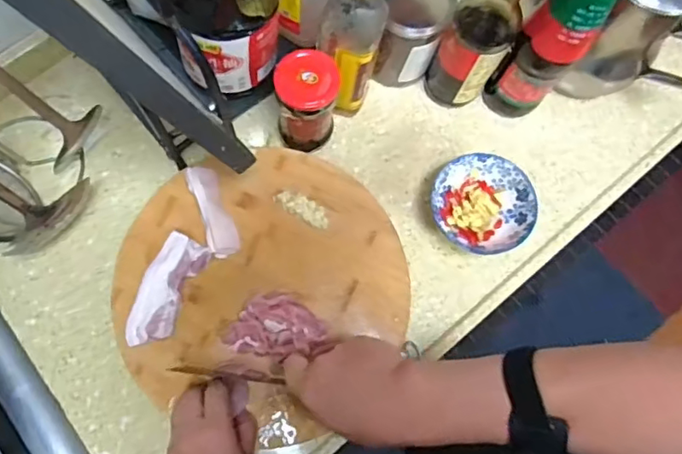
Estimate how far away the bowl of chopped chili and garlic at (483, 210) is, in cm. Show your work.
Edges: (428, 204), (538, 204)
Real size: about 12.2 cm
Apparent size = 538 - 428 = 110 px
Focal length: about 570 px
Distance from the camera = focal length * real size / apparent size = 570 * 12.2 / 110 = 63.2 cm
